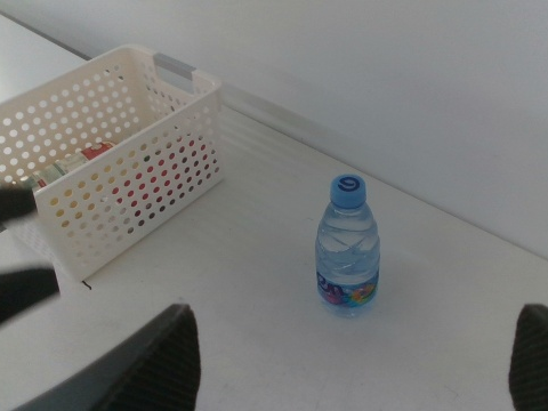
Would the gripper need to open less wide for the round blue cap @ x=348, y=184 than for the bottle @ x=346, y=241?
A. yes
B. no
A

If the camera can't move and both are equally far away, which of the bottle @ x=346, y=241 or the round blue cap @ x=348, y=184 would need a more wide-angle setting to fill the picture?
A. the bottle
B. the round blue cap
A

